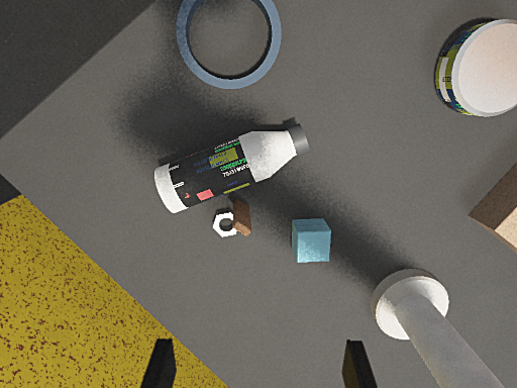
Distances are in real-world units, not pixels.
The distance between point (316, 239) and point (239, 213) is 8.6 cm.
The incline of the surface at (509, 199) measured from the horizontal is 90°.
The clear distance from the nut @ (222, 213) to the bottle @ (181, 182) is 2.4 cm.
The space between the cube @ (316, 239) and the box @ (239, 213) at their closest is 5.1 cm.
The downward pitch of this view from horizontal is 72°.
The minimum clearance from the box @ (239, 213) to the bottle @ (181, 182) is 1.8 cm.
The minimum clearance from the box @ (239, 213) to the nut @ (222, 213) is 0.5 cm.
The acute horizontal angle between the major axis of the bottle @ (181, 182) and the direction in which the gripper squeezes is 21°.
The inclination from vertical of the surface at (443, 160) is 90°.
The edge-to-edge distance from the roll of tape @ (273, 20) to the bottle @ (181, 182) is 4.1 cm.
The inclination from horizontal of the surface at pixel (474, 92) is 0°.
